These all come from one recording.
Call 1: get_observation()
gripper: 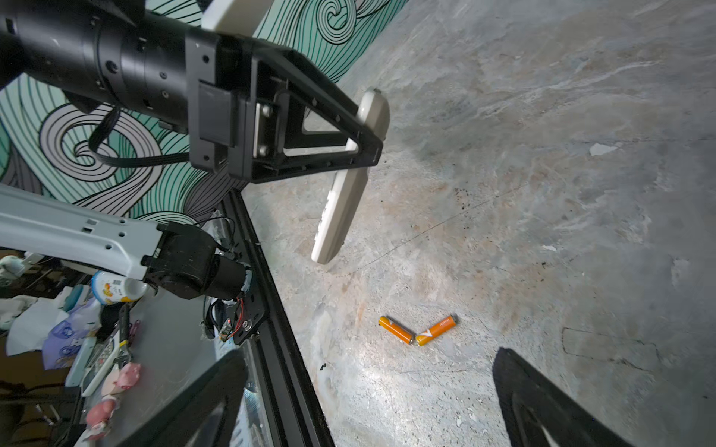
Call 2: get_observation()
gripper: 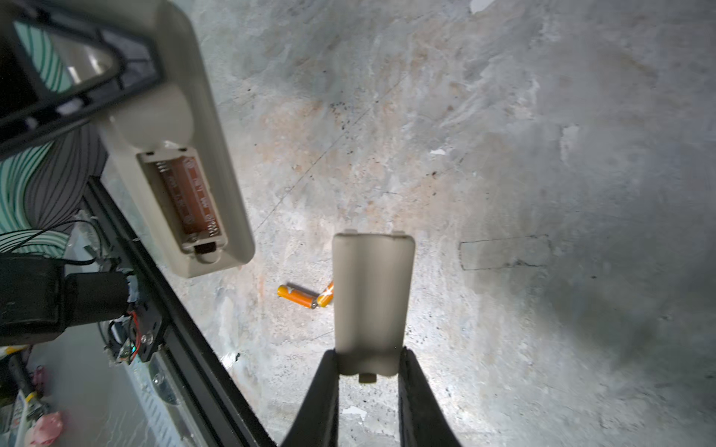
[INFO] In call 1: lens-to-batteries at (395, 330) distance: 27.2 centimeters
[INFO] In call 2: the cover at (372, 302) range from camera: 8.0 centimeters
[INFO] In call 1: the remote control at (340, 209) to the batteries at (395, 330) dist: 15.7 centimeters
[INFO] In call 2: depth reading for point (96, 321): 32.2 centimeters
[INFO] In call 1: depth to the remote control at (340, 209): 18.1 centimeters
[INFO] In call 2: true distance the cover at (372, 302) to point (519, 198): 13.7 centimeters
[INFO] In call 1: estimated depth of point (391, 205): 36.3 centimeters
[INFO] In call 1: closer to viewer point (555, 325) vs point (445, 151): point (555, 325)
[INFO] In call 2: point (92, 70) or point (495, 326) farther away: point (495, 326)
